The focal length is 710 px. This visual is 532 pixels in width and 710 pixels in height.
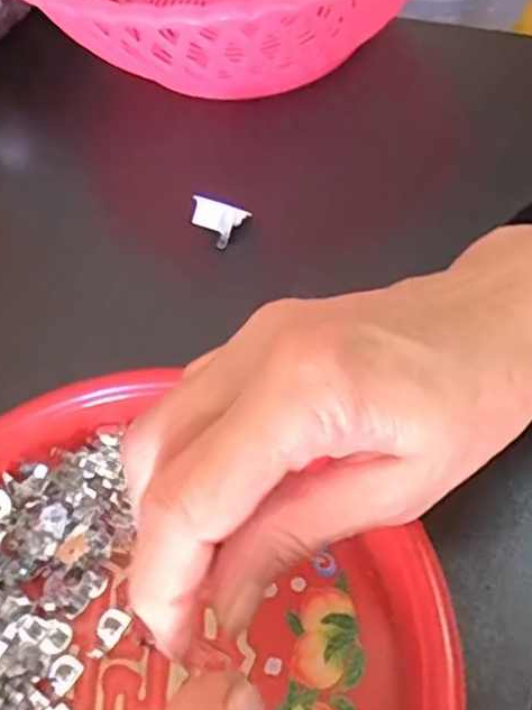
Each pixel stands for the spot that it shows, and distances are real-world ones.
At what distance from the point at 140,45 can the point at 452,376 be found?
30.1 centimetres

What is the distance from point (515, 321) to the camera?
0.635 feet

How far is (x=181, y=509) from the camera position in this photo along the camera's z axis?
0.166m

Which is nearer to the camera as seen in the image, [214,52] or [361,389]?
[361,389]

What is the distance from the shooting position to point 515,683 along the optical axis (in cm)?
28.1

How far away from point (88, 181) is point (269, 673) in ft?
1.343

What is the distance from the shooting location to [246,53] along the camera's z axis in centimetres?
38.9

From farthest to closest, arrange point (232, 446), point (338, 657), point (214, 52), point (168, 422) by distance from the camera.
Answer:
point (214, 52), point (338, 657), point (168, 422), point (232, 446)

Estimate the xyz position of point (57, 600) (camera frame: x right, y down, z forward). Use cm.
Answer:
(-8.4, 10.0, 30.6)

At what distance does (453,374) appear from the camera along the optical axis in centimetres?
18.0

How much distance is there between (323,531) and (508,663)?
0.144m

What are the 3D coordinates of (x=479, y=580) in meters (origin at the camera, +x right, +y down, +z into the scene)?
(0.089, 0.094, 0.298)

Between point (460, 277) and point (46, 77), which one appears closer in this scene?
point (460, 277)

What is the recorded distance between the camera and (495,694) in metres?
0.279

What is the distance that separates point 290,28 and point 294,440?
0.282 metres

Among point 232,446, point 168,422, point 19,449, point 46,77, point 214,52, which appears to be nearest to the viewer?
point 232,446

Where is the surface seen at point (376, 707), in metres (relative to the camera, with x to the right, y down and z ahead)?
(0.042, 0.131, 0.273)

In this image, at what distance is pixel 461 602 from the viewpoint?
294 mm

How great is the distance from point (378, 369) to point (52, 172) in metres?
0.461

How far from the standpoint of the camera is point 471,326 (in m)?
0.189

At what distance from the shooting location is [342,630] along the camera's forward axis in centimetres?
28.8

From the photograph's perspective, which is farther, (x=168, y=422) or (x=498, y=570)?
(x=498, y=570)
